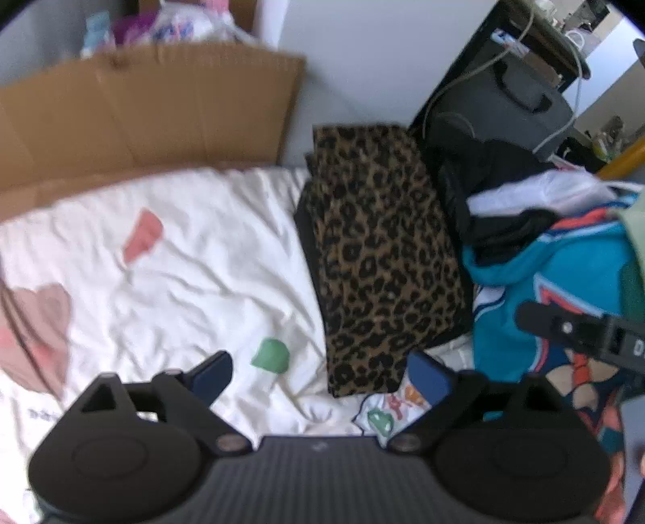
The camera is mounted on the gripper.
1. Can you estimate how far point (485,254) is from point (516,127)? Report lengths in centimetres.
39.1
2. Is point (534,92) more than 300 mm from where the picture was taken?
yes
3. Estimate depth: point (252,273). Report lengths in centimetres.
36.3
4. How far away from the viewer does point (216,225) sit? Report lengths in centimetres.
36.8
